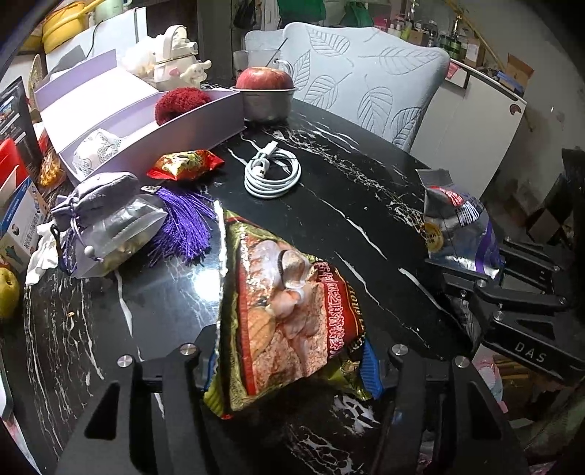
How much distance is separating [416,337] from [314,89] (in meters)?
0.557

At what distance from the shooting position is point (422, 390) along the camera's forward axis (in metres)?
0.051

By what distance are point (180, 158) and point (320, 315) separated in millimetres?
174

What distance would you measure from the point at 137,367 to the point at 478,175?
1710mm

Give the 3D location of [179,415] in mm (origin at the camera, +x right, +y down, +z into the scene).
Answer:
(-32, 48, 44)

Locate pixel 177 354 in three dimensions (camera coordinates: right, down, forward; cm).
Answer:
(-4.4, 4.1, 7.2)

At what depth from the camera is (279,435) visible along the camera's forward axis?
8.5 cm

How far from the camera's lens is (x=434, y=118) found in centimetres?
104.4

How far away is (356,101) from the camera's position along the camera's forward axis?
40.5 cm

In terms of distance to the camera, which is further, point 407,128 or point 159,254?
point 407,128

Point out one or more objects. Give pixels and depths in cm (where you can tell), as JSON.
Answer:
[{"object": "coiled white cable", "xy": [272, 175]}, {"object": "purple tassel", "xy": [182, 227], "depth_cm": 15.4}, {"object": "lilac drawstring pouch", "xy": [95, 194]}, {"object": "red pom-pom", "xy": [181, 104], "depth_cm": 23.3}, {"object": "small red packet", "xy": [184, 164], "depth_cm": 16.9}, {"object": "purple box", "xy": [150, 122], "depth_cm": 31.2}]

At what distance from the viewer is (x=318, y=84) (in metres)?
0.441

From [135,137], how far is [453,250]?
1.439 ft

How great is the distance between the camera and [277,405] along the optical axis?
0.311ft

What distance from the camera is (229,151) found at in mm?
236

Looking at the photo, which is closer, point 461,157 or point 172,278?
point 172,278

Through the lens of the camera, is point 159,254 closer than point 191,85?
Yes

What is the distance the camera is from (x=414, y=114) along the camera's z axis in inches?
13.32
